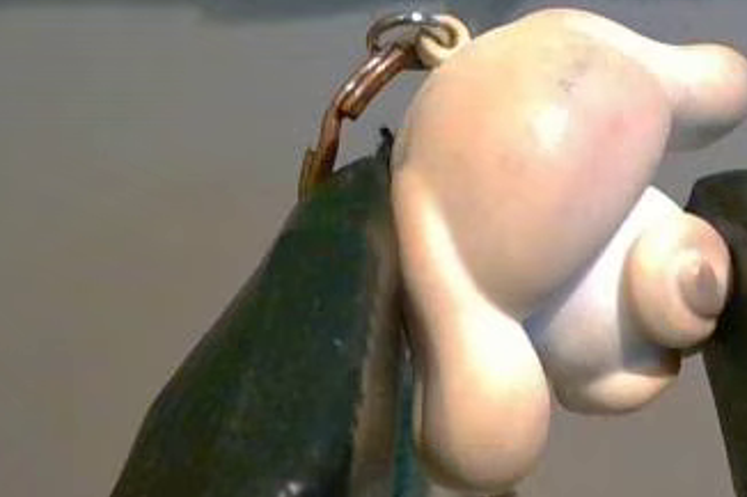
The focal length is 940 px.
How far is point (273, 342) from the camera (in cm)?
6.6
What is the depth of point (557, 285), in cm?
8.2
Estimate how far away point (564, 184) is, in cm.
8.0
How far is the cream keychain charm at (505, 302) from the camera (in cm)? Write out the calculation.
Physical size ≈ 4.4 cm
Edge pixels: (480, 490), (545, 12)
Size in the image = sqrt((545 - 480)^2 + (490 - 12)^2) = 482 px
Distance from the camera = focal length * physical size / size in the image = 940 * 4.4 / 482 = 8.6 cm
